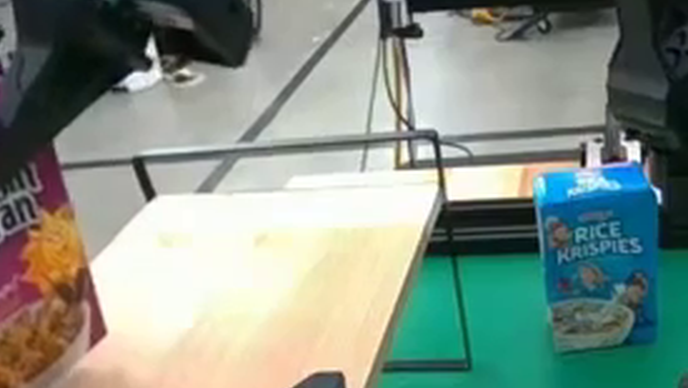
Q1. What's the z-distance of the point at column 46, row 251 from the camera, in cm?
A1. Its depth is about 35.2cm.

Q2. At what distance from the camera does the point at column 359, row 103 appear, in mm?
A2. Roughly 3372mm.

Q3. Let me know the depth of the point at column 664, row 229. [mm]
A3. 629mm from the camera.

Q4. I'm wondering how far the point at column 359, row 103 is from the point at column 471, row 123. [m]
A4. Around 0.549m, point to point.

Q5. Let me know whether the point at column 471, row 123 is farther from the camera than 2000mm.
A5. Yes.

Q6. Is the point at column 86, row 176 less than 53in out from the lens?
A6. No.

